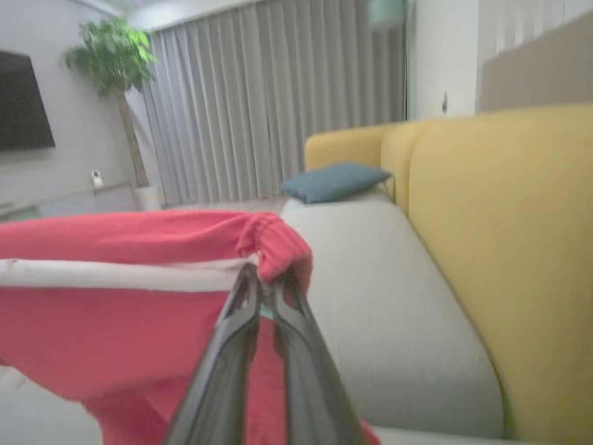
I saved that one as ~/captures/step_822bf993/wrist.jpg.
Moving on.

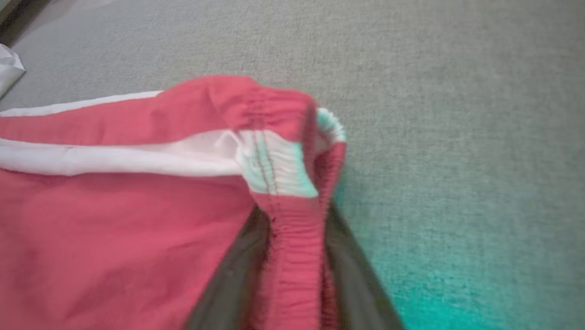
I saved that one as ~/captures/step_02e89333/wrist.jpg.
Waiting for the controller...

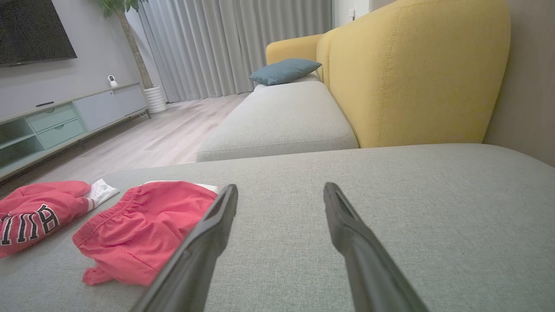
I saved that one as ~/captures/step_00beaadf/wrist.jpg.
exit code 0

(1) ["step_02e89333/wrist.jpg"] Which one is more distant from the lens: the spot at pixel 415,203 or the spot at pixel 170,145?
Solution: spot at pixel 170,145
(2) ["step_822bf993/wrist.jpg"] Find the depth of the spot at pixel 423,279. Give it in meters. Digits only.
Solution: 0.70
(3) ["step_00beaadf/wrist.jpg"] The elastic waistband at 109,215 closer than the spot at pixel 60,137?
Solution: yes
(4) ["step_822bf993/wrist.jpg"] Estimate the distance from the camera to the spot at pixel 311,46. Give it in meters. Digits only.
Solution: 3.35
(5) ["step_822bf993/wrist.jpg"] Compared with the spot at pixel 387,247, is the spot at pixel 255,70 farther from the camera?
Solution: yes
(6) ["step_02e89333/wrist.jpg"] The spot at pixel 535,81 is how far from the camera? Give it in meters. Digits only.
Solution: 0.10
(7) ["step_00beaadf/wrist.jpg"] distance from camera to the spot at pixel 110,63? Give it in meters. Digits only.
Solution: 2.73
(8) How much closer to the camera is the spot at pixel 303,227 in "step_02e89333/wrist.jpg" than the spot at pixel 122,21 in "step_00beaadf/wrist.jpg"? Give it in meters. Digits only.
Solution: 2.68
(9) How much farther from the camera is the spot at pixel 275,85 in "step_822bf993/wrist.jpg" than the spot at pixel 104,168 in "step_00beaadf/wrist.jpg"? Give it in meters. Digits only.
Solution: 1.86
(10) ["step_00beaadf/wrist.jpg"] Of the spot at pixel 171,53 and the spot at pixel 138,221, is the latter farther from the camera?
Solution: no
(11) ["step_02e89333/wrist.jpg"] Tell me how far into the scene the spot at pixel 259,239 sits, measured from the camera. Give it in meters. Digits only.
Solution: 0.08
